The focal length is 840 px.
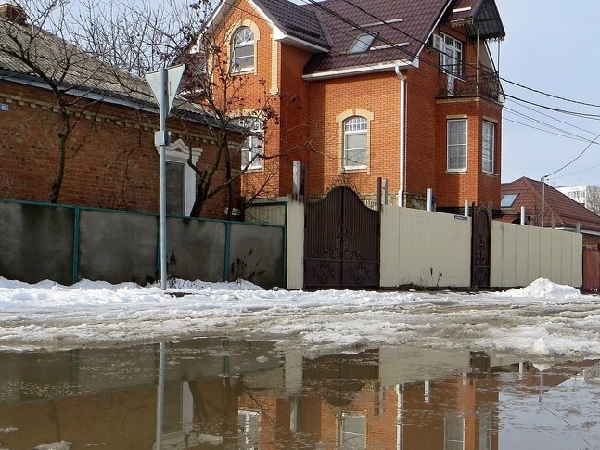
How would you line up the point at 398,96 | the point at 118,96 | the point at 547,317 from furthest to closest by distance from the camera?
the point at 398,96 → the point at 118,96 → the point at 547,317

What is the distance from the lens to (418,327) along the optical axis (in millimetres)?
10119

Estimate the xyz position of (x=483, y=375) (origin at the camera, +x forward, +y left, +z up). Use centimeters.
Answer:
(626, -137, -112)

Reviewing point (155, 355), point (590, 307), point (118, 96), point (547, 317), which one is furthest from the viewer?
point (118, 96)

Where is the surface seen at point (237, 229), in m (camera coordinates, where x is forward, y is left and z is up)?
(19.59, 1.46, -0.11)

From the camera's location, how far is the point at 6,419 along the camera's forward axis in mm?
4192

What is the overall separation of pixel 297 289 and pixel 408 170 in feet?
34.5

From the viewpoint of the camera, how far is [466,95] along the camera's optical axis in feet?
102

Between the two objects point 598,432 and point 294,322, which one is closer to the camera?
point 598,432

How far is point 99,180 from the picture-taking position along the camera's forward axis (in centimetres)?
2069

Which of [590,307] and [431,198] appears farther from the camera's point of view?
[431,198]

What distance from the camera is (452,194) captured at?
31427 mm

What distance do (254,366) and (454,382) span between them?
1576 millimetres

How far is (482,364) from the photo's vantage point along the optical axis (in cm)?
690

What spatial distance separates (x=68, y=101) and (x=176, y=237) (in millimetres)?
4462

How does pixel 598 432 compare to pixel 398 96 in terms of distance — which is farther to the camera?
pixel 398 96

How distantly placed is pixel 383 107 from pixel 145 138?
10.7m

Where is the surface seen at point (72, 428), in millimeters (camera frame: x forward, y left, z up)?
(4035, 1116, -996)

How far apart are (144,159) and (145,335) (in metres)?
13.7

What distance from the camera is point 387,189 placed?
29.2 metres

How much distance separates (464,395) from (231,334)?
4111 millimetres

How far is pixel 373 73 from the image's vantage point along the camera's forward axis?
29.7m

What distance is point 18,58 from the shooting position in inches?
742
